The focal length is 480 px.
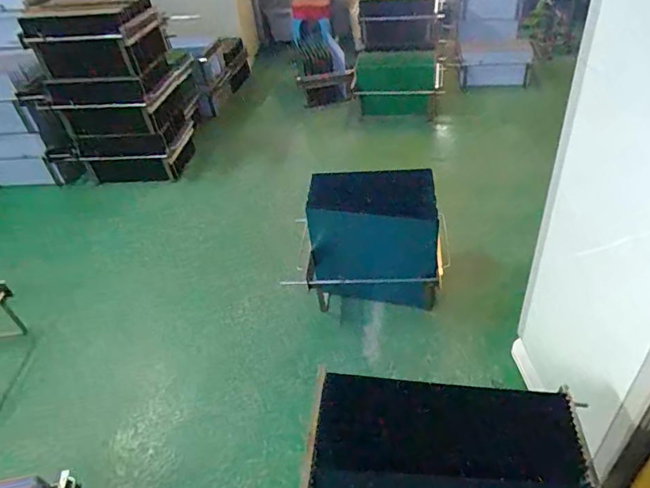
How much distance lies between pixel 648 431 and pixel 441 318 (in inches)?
33.18

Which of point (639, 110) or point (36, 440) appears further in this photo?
point (36, 440)

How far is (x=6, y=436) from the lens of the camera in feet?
5.73

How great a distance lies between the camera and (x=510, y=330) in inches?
66.28

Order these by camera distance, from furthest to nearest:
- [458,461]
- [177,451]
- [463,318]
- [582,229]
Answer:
[463,318]
[177,451]
[582,229]
[458,461]

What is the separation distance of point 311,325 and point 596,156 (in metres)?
1.16

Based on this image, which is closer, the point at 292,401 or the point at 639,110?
the point at 639,110

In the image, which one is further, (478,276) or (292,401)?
(478,276)

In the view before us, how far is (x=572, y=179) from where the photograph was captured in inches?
49.91

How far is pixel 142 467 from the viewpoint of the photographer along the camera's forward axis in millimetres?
1594

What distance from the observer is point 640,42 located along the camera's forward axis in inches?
38.65

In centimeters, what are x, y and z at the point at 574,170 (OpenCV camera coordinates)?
(68.3, -20.0, 125.1)

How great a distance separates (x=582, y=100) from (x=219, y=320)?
1.57m

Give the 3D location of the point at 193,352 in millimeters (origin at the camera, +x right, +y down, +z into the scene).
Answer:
(-527, 439, 1973)

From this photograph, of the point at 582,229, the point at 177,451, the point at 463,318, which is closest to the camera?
the point at 582,229

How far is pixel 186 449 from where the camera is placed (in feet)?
5.30

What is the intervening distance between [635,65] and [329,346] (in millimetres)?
1322

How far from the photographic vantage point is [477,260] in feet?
6.30

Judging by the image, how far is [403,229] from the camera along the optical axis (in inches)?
70.06

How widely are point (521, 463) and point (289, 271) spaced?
1216mm

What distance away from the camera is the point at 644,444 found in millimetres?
1059

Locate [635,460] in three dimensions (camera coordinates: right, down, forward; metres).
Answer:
(0.753, 0.525, 1.099)

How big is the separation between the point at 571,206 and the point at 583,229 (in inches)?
2.91
